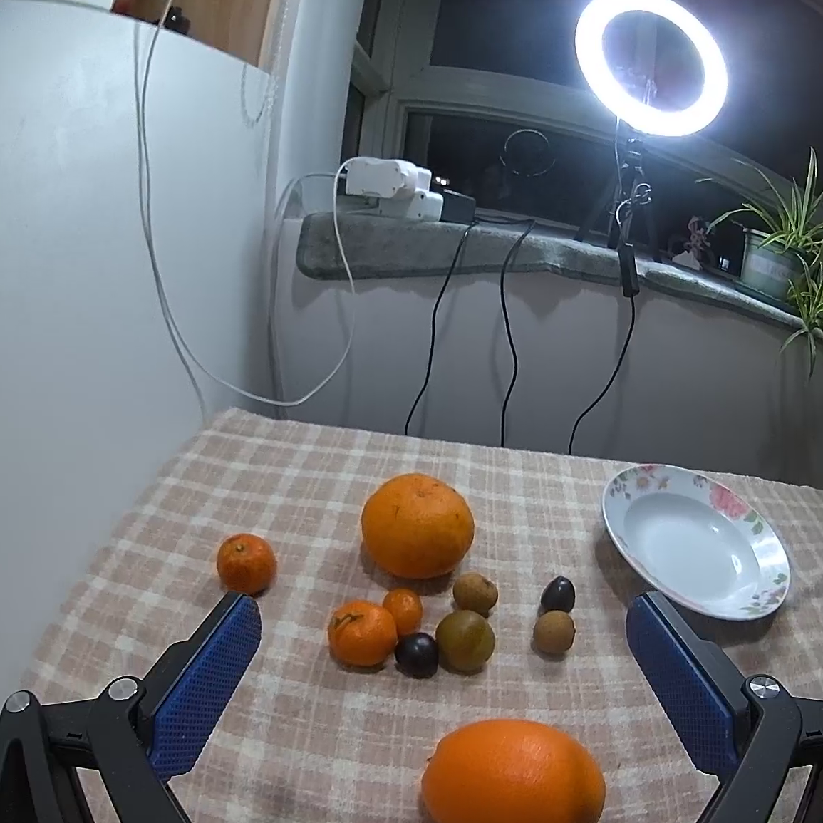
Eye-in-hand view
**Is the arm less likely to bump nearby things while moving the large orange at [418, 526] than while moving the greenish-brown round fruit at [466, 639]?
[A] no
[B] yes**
[A] no

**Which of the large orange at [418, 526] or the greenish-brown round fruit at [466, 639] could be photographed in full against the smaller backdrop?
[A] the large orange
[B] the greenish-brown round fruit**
[B] the greenish-brown round fruit

